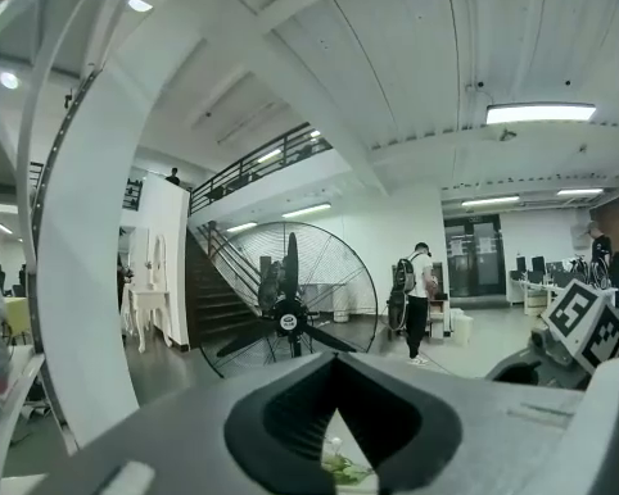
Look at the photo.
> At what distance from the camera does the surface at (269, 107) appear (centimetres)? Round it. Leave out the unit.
483
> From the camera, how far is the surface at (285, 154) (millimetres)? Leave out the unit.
3549
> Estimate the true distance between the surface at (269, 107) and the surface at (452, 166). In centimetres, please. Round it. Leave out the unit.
492
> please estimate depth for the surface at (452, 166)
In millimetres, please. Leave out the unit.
2574
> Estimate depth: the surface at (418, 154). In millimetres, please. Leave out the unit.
2140
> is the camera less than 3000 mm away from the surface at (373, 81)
yes
